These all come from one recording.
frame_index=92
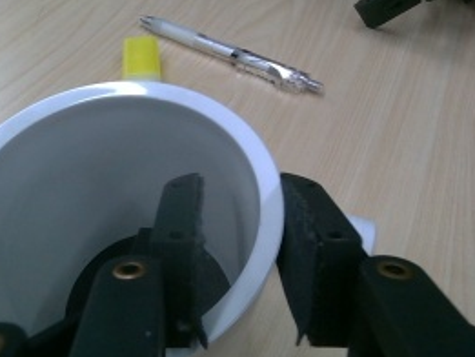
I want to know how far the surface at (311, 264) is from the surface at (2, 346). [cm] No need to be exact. 5
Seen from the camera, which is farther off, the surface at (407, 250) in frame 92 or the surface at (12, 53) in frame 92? surface at (12, 53) in frame 92
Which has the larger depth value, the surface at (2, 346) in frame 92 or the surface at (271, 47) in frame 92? surface at (271, 47) in frame 92
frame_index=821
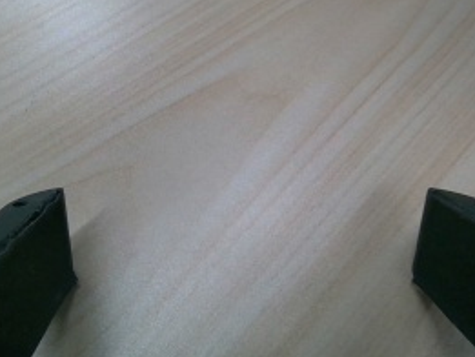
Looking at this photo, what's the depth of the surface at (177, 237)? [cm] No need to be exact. 10
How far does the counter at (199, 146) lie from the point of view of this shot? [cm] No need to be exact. 12
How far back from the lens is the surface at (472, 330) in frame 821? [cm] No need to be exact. 8
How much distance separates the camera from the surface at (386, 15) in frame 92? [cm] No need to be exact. 30
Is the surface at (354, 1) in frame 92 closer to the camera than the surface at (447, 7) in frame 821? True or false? false
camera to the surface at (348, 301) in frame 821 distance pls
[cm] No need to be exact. 10
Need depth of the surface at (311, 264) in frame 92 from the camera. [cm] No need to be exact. 8
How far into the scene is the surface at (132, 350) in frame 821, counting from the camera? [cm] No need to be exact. 9
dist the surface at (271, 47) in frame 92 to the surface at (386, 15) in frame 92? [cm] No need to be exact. 9
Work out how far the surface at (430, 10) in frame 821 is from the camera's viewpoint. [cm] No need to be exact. 15
